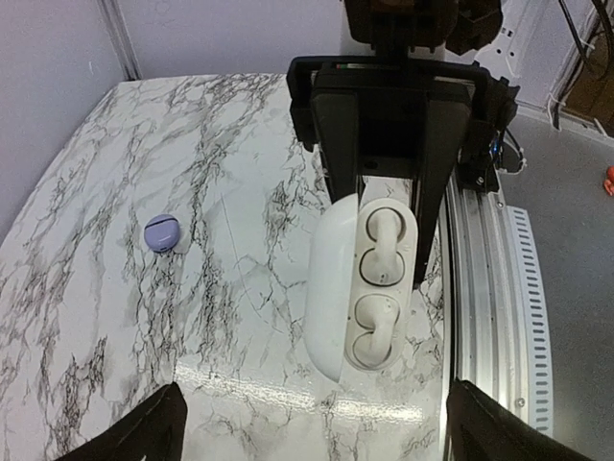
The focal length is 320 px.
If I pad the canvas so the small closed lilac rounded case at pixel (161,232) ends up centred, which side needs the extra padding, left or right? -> left
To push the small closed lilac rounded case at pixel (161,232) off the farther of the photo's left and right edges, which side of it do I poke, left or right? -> left
